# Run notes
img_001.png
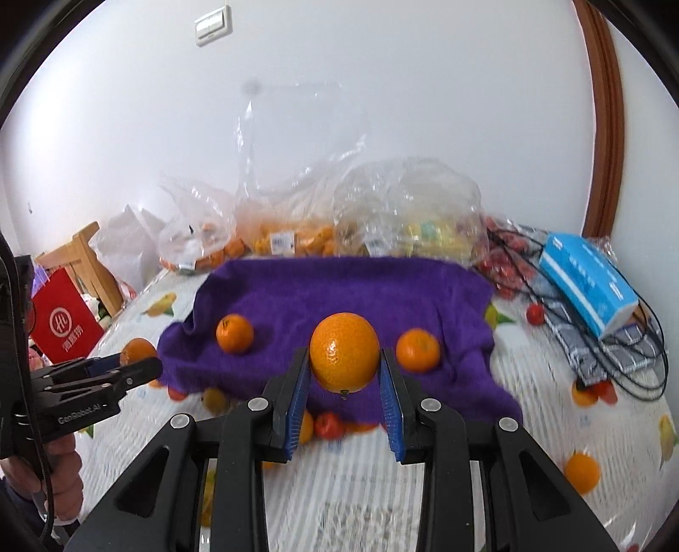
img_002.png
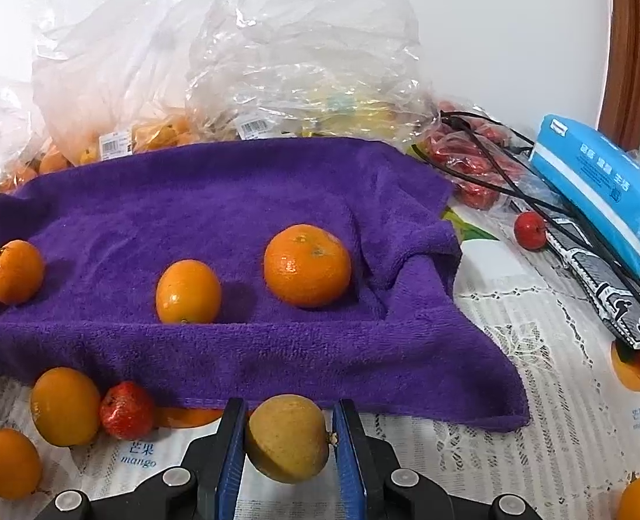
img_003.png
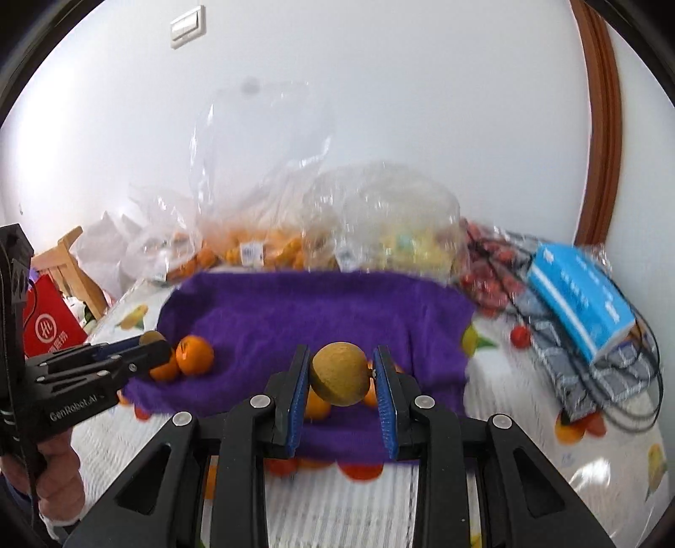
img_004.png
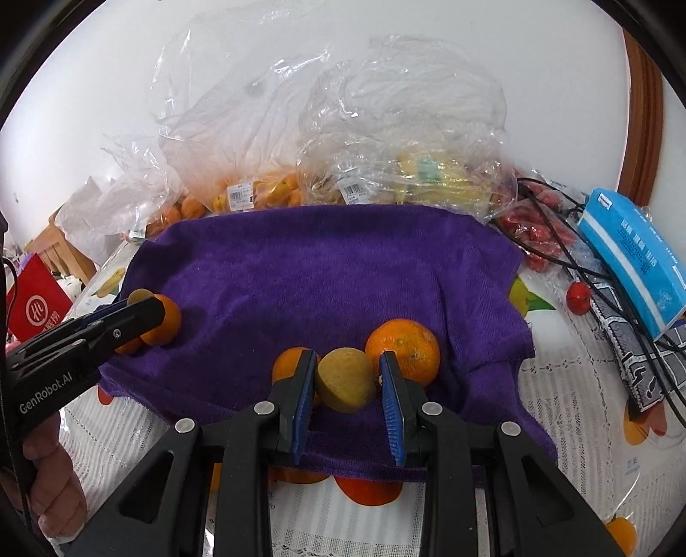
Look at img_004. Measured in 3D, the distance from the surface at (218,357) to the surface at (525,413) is 0.198 m.
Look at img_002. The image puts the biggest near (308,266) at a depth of 0.162 m.
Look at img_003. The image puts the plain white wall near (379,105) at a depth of 0.345 m.
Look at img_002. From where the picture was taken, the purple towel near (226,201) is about 0.266 m away.
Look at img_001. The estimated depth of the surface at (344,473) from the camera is 0.169 m.
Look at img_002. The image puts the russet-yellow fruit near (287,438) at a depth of 0.094 m.
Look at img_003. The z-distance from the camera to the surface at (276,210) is 0.335 m.
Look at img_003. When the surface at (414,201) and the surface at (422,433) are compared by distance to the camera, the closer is the surface at (422,433).
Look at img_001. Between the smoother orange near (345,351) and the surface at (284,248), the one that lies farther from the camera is the surface at (284,248).
